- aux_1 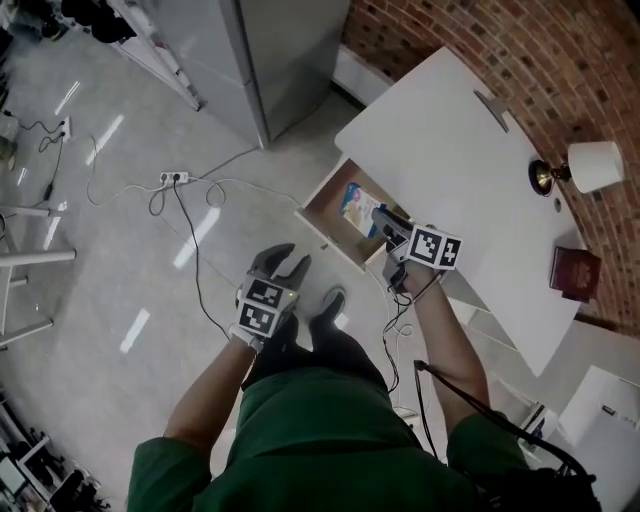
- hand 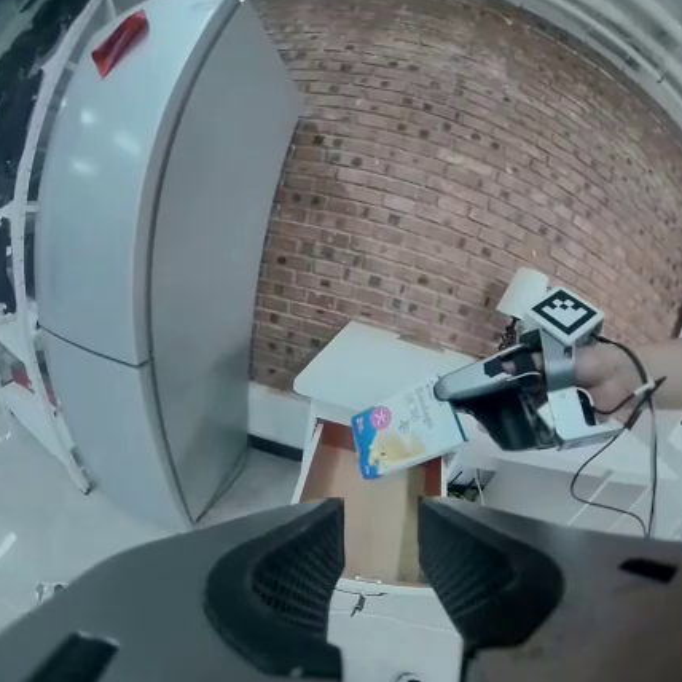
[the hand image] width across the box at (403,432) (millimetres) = 83
